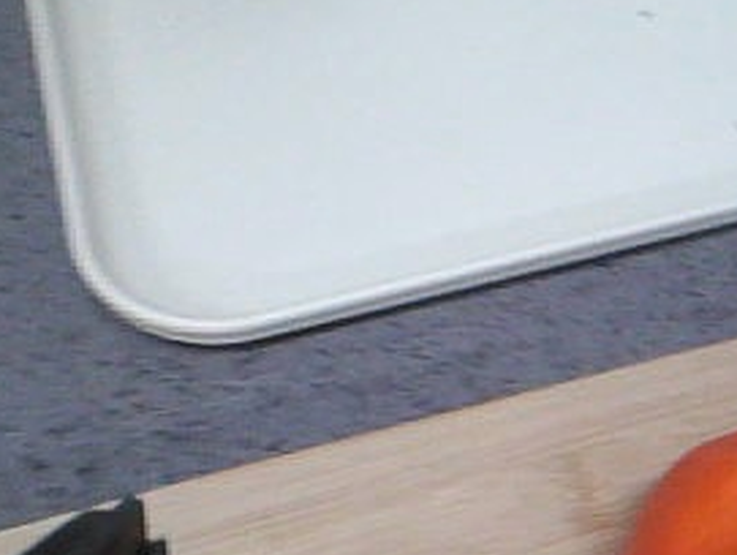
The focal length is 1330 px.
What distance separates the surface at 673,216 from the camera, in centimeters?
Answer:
31.5
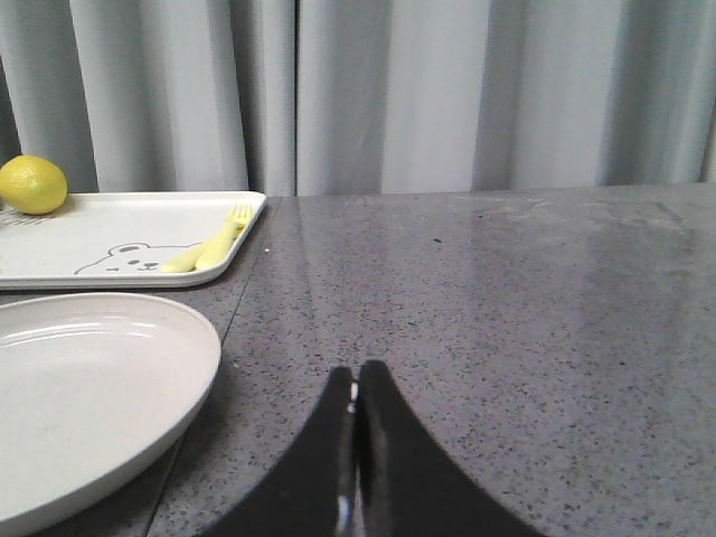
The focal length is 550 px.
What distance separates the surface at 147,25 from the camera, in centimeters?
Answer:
64.4
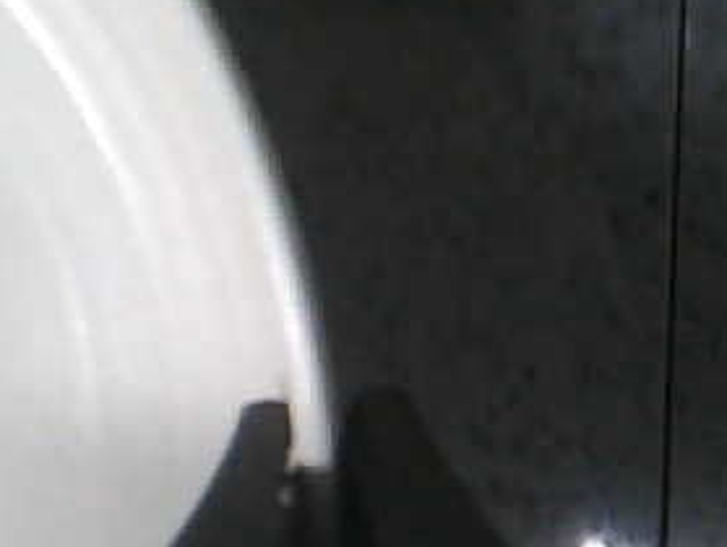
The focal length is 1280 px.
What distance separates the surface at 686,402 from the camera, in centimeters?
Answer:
20.5
